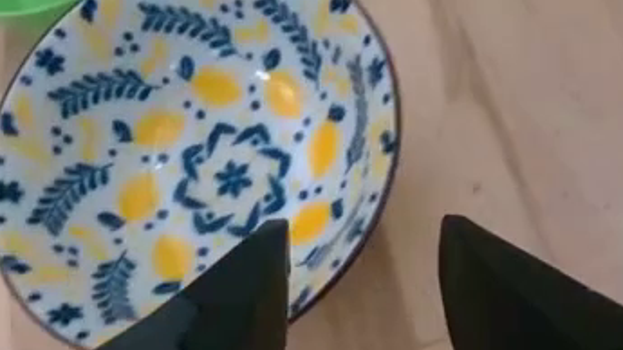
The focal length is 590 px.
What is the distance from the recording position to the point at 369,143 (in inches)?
6.28

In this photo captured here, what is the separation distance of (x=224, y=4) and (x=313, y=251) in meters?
0.084

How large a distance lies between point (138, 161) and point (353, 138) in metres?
0.077

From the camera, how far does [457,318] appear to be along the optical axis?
0.096 metres

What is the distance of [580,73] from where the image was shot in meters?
0.194

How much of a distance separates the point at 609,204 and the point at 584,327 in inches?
5.14

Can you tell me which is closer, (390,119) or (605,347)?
(605,347)

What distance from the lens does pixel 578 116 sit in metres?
0.190

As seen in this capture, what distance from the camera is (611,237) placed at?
0.178 m

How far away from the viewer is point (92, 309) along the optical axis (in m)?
0.169

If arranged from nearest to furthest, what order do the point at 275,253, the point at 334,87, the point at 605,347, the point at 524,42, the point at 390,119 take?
the point at 605,347, the point at 275,253, the point at 390,119, the point at 334,87, the point at 524,42

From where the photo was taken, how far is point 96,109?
0.631ft

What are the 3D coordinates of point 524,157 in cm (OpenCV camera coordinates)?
(7.0, -0.6, 19.0)

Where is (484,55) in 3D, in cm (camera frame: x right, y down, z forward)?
(6.1, -4.3, 20.4)

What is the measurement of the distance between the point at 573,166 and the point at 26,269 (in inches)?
6.66

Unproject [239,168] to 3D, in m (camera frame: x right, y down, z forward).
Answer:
(-0.025, -0.002, 0.198)

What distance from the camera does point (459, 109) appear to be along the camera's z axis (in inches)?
7.89

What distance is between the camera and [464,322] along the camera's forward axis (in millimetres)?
92

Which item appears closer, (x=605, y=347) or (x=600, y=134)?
(x=605, y=347)

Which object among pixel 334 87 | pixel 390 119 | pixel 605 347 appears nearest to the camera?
pixel 605 347

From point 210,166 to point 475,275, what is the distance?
128mm

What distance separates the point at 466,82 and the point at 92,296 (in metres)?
0.140
